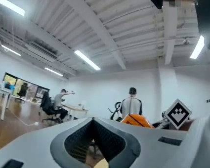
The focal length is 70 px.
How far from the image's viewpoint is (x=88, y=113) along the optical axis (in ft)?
12.234

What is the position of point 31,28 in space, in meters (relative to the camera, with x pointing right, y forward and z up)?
(-2.338, 1.351, 1.820)

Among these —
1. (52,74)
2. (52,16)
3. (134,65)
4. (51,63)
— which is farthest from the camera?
(52,74)

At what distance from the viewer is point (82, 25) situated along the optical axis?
1.687 meters

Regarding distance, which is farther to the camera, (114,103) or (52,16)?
(114,103)

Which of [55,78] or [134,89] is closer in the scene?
[134,89]

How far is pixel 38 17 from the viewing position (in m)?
1.220

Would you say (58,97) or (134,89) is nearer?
(134,89)

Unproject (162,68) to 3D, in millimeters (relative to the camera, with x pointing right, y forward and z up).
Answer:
(2111, 2429, 513)

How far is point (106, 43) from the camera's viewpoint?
1.986 metres

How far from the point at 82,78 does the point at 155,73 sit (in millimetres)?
3994

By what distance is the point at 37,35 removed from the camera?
5.311 feet

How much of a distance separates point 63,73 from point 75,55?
297.3 cm

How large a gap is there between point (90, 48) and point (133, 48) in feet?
5.268

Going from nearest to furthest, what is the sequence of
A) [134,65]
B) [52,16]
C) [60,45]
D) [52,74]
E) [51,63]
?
1. [52,16]
2. [60,45]
3. [134,65]
4. [51,63]
5. [52,74]

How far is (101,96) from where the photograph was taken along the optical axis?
3678 mm

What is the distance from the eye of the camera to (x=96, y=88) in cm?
397.4

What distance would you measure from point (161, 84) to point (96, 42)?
2.684 m

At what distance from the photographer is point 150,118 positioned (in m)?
2.382

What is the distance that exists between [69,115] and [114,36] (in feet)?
13.879

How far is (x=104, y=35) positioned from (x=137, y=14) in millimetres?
974

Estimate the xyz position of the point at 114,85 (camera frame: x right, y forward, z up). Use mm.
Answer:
(457, 3475, -59)

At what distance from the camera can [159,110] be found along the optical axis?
2304 mm
